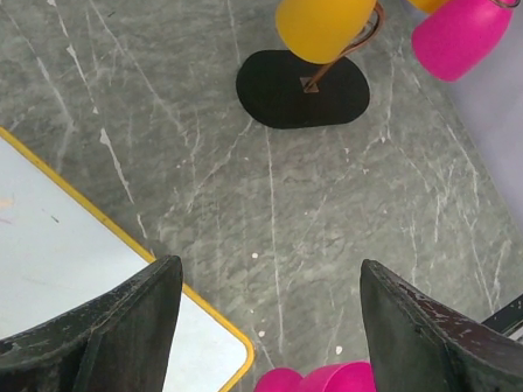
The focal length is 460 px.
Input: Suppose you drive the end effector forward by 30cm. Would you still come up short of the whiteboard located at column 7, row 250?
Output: No.
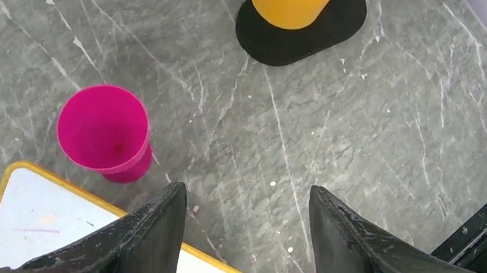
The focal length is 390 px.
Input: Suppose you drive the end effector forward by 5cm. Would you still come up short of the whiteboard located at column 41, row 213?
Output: Yes.
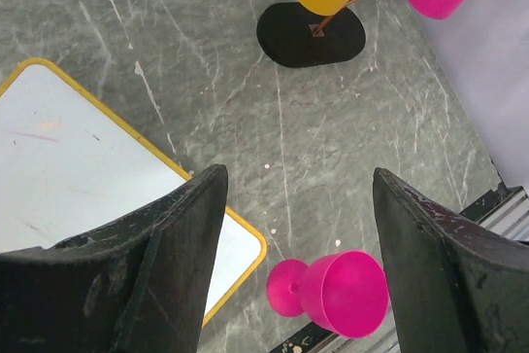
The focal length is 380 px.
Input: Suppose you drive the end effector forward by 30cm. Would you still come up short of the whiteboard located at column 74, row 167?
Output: No.
